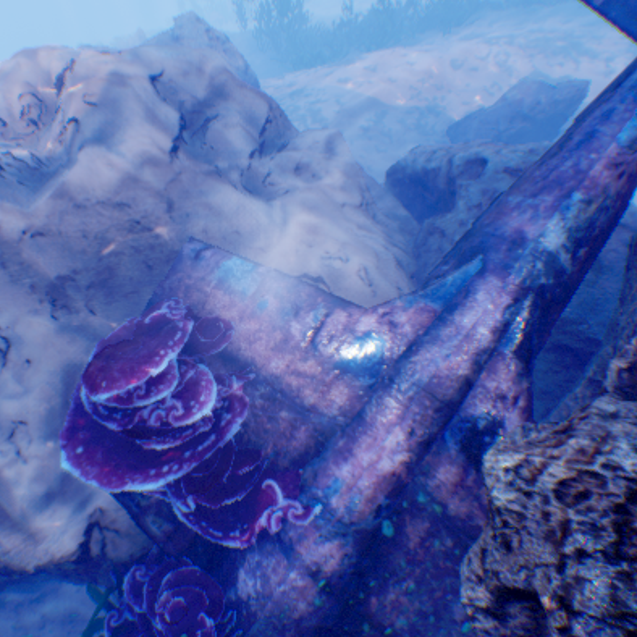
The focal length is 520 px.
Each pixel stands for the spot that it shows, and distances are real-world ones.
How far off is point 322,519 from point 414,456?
0.86 metres

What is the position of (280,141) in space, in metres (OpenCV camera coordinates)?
(-0.58, -2.54, 7.35)

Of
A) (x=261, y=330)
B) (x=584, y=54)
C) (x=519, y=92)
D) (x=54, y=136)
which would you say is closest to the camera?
(x=261, y=330)

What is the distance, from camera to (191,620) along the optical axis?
4034 millimetres

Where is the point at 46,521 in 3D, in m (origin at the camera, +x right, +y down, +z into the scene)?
(-2.71, 2.01, 4.81)

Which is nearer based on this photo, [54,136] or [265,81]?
[54,136]

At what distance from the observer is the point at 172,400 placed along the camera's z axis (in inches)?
160

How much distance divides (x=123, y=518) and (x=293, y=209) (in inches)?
151

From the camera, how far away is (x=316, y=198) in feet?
20.9

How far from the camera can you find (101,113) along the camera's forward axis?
569cm

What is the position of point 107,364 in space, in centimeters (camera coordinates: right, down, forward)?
(-172, 37, 400)

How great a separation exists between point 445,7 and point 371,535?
20.2m

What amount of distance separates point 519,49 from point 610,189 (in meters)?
13.2

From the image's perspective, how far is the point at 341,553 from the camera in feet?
13.5

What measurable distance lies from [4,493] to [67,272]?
96.2 inches

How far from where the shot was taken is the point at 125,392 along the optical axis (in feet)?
13.0

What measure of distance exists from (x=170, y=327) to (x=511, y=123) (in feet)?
34.6

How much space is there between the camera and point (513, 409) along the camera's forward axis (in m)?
4.12

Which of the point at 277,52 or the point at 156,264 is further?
the point at 277,52

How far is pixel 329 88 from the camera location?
46.8 ft

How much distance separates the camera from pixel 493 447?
3098mm

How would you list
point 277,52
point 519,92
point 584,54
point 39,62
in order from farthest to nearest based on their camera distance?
point 277,52, point 584,54, point 519,92, point 39,62

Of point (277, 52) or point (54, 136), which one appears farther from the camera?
point (277, 52)
